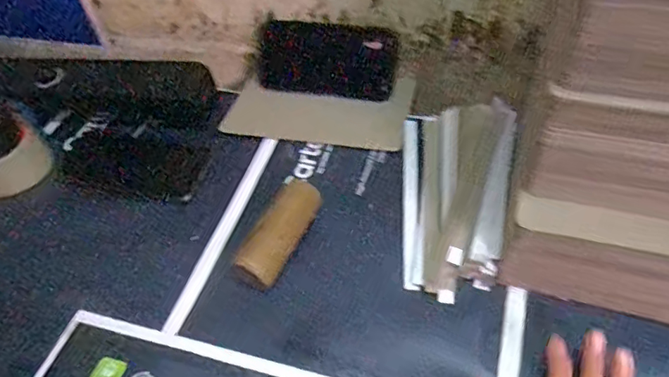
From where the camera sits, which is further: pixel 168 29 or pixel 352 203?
pixel 168 29

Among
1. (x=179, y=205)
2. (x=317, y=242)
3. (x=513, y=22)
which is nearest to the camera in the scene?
(x=317, y=242)

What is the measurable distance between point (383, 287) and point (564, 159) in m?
0.191

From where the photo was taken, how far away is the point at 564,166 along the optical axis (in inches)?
14.59

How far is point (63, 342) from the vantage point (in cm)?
46.1

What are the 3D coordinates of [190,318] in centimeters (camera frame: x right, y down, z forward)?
(-12.9, 11.7, 46.9)

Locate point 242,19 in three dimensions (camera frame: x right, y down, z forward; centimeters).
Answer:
(-11.5, -21.3, 65.8)

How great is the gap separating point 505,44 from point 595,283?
0.965ft

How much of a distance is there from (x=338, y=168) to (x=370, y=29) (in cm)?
18.5

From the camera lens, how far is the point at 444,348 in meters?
0.430

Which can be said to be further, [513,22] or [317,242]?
[513,22]

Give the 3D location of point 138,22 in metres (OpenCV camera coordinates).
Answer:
(-0.257, -0.218, 0.689)

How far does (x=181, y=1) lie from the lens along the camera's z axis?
65.4cm

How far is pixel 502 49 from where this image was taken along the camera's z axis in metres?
0.593

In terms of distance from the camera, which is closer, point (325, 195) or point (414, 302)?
point (414, 302)

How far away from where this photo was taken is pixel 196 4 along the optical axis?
65.4cm

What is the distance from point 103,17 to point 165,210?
28.1cm

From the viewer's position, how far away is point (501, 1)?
56.6cm

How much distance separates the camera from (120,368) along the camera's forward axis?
0.436 meters

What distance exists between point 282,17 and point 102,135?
25.6 cm

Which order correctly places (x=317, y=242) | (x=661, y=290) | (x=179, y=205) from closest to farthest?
1. (x=661, y=290)
2. (x=317, y=242)
3. (x=179, y=205)

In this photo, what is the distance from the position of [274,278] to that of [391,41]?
12.82 inches

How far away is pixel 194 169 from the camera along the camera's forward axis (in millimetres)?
628
